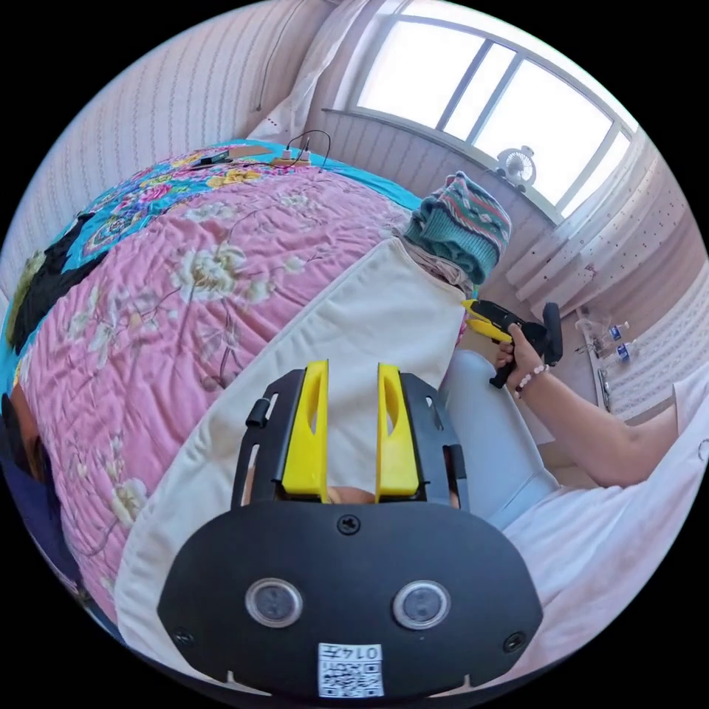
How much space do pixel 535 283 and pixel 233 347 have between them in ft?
5.516

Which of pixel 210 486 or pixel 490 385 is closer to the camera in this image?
pixel 210 486

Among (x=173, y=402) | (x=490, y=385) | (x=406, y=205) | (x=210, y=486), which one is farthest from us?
(x=406, y=205)

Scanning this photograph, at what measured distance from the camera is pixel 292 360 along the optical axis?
10.94 inches

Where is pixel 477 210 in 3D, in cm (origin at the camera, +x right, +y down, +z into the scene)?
(37.0, -46.2, 46.9)

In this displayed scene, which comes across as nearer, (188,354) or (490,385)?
(188,354)

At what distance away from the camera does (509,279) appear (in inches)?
47.41

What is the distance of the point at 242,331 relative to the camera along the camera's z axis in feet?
1.020

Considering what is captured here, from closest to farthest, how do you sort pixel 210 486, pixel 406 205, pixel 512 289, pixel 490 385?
pixel 210 486, pixel 490 385, pixel 406 205, pixel 512 289

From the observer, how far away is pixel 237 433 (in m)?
0.209

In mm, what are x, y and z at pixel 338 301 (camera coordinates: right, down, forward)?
(-30, -103, 347)

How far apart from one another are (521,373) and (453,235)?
396 millimetres

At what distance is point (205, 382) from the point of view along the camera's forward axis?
0.263m

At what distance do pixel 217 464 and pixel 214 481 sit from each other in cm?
2.2

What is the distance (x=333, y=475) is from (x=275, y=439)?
0.206 m

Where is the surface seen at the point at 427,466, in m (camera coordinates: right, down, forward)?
(0.026, 0.037, 0.066)

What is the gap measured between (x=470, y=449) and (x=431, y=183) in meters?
1.663

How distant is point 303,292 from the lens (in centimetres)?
36.9

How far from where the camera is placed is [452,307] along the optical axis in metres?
0.443

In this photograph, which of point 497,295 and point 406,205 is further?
point 497,295

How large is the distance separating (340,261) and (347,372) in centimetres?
27.7

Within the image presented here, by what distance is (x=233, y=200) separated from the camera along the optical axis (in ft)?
1.504

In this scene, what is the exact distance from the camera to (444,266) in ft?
1.609
